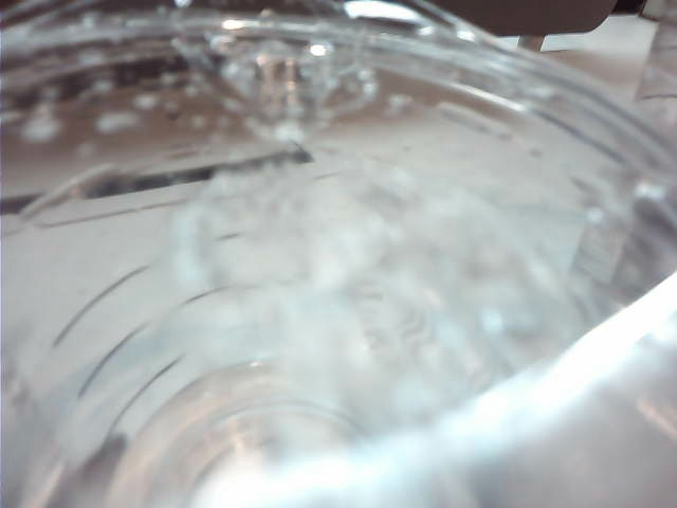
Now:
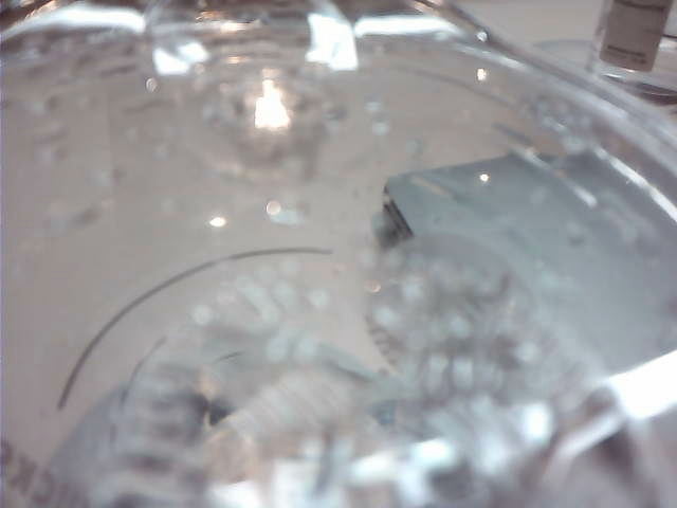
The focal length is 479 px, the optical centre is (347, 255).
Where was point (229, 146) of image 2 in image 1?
out of view
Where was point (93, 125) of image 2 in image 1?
out of view
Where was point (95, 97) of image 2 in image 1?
out of view
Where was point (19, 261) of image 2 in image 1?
out of view
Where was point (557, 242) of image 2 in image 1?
out of view
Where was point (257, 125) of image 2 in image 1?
out of view
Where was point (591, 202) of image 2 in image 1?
out of view
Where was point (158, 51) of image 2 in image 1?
out of view
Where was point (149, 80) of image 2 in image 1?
out of view
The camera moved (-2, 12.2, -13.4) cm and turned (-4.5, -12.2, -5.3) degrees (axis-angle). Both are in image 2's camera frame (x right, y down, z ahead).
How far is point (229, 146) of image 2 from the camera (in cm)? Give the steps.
Match in image 1: out of view, so can't triangulate
Depth by eye ≈ 26.7 cm
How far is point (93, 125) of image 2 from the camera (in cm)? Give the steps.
Match in image 1: out of view, so can't triangulate
Depth by eye ≈ 27.8 cm
